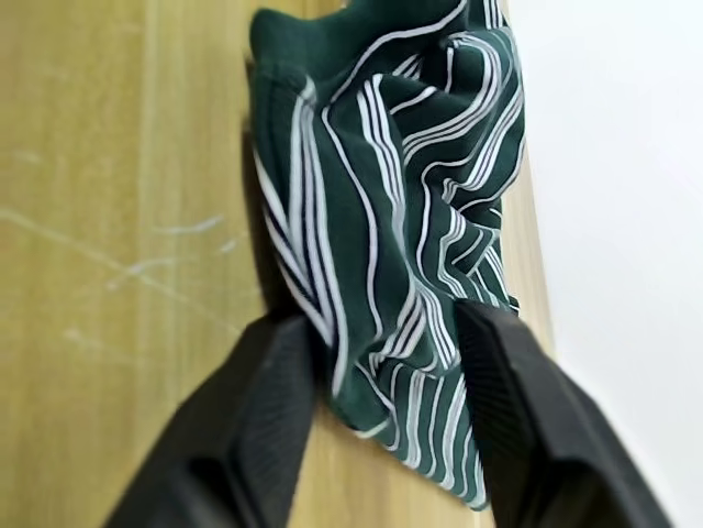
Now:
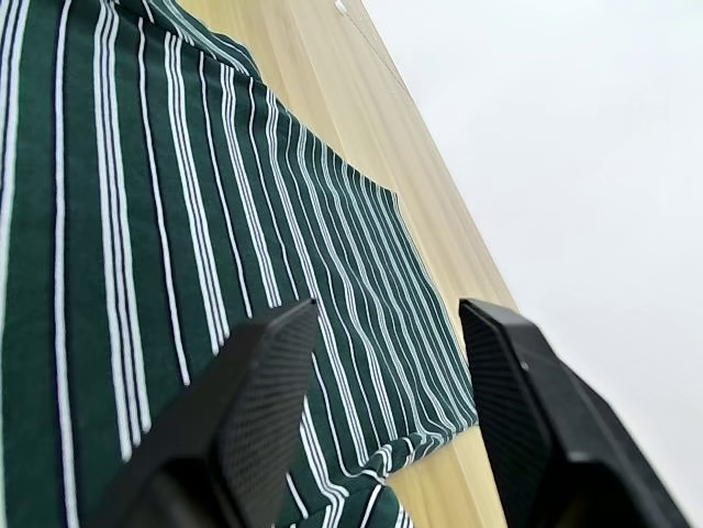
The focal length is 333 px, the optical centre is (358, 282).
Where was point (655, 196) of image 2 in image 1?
out of view
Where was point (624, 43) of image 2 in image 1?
out of view
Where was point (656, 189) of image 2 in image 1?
out of view
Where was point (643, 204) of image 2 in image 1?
out of view
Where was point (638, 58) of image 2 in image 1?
out of view
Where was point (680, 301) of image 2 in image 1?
out of view
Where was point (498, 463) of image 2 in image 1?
on the gripper
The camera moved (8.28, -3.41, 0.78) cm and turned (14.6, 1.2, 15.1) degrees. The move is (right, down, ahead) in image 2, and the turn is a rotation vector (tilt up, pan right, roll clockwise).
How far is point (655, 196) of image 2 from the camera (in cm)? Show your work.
Match in image 1: out of view, so can't triangulate
Depth by eye: about 55.8 cm
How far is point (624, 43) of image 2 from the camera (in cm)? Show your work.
Match in image 1: out of view, so can't triangulate
Depth by eye: about 59.5 cm
